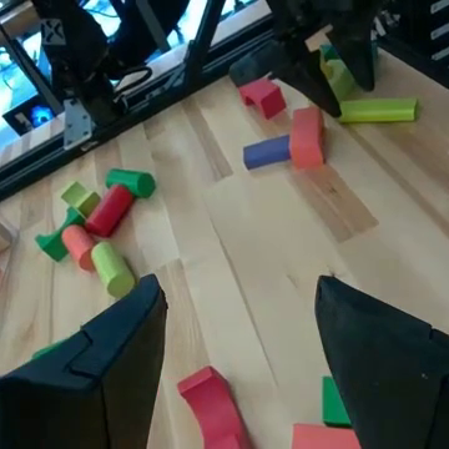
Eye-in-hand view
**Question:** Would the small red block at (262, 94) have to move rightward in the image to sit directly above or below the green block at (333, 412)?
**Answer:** Yes.

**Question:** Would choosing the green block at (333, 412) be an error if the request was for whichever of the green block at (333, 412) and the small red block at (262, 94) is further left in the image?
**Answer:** Yes.

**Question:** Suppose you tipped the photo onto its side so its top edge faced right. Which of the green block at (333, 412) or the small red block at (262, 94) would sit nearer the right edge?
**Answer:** The small red block.

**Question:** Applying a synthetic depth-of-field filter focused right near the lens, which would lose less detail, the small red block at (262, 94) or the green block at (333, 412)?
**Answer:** The green block.

